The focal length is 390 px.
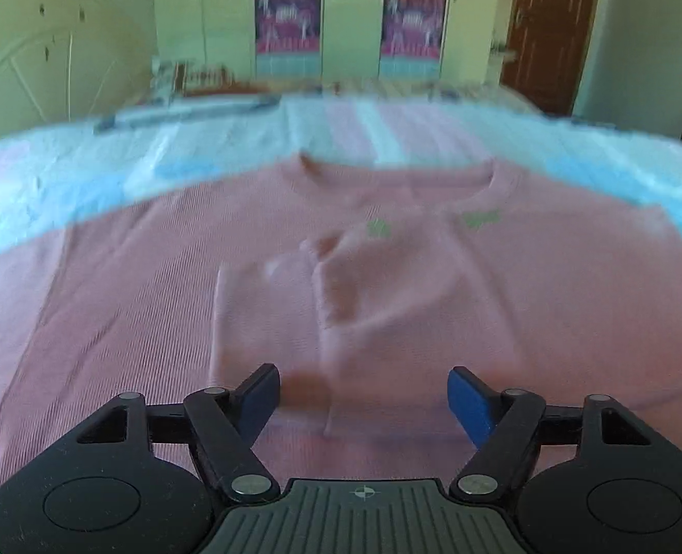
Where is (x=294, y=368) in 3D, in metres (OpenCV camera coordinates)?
(-0.020, 0.040, 0.166)

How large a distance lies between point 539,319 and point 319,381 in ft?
0.401

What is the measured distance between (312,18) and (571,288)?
227.6 centimetres

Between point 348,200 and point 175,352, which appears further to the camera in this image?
point 348,200

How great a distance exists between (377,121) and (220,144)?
6.71 inches

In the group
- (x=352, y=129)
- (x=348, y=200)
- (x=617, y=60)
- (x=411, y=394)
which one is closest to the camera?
(x=411, y=394)

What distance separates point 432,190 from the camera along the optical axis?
0.944 feet

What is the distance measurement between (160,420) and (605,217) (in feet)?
1.096

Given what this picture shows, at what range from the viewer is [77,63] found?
39.42 inches

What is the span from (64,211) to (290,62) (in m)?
2.161

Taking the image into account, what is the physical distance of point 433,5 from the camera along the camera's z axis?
1880mm

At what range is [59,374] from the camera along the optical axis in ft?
0.498

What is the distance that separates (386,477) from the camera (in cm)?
12.9

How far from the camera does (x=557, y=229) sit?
0.826 ft

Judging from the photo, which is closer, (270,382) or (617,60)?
(270,382)

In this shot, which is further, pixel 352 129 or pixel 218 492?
pixel 352 129

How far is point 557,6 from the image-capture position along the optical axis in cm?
220.4

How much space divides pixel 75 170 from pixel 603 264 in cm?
47.7

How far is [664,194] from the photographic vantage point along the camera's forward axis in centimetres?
32.9

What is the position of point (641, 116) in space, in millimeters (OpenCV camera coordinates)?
(2305, -1272, 2129)

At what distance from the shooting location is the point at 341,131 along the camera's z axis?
14.76 inches

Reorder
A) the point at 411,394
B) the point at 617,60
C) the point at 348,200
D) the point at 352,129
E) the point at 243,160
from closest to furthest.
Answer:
the point at 411,394 → the point at 348,200 → the point at 243,160 → the point at 352,129 → the point at 617,60

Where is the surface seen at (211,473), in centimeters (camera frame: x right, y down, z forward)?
(-2.6, 3.9, 6.7)
